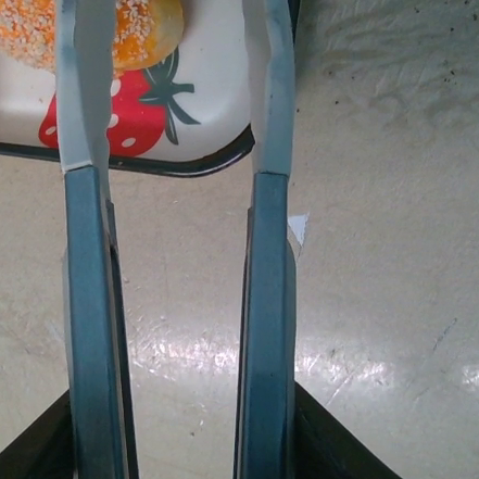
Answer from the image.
Q1. If the strawberry-print tray seen at (179, 120) were slid to the pale sugared bun seen at (17, 26), which way would it move in the image, down or up?
A) up B) down
A1. A)

Q2. To place the pale sugared bun seen at (17, 26) at the strawberry-print tray seen at (179, 120), which direction across the image would it travel, left or right?
A) left B) right
A2. B)

Q3. moving the gripper 20 cm forward: do the fingertips end up past the pale sugared bun seen at (17, 26)?
A) Yes B) No
A3. A)

